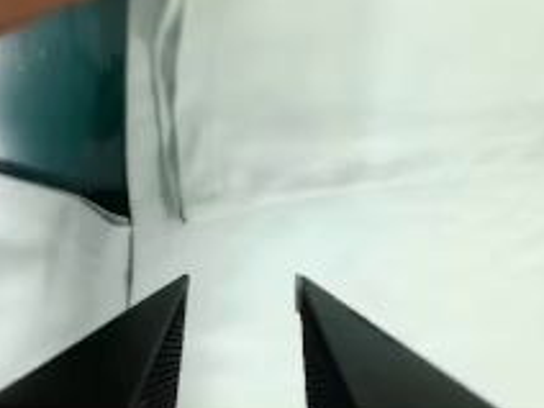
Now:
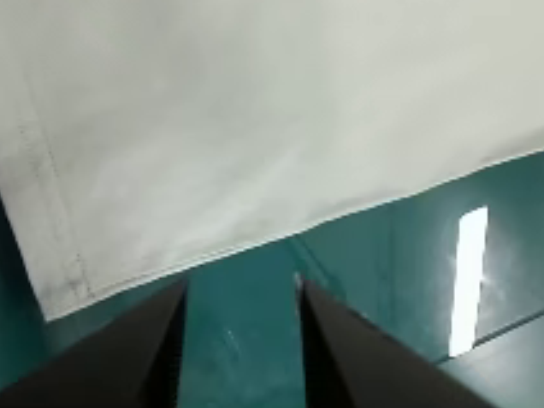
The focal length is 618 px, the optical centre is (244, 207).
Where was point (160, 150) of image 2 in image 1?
out of view
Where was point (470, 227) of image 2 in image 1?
out of view
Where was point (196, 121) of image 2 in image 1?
out of view
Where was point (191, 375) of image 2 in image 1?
out of view
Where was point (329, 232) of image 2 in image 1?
out of view
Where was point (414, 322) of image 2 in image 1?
out of view
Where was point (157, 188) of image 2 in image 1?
out of view
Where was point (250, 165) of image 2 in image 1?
out of view
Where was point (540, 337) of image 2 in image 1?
out of view
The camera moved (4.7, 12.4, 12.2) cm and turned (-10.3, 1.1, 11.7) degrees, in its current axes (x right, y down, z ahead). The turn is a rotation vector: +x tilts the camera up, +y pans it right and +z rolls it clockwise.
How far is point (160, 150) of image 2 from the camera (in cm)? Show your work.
Same point in image 1: out of view, so can't triangulate
Depth by eye ≈ 21.4 cm
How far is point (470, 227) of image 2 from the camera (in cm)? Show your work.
Same point in image 1: out of view, so can't triangulate
Depth by eye ≈ 29.6 cm
